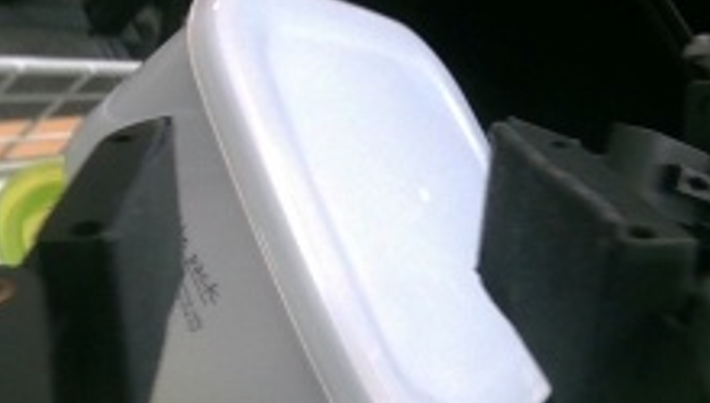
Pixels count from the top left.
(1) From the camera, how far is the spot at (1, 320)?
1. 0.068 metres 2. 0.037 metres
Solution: 1
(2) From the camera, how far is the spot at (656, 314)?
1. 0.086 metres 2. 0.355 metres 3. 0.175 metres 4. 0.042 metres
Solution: 1
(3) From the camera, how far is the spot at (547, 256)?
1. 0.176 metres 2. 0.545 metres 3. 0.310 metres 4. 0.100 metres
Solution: 4
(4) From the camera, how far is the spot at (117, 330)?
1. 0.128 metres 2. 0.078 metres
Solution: 2
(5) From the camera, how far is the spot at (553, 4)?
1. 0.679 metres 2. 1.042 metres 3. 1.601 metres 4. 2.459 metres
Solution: 2
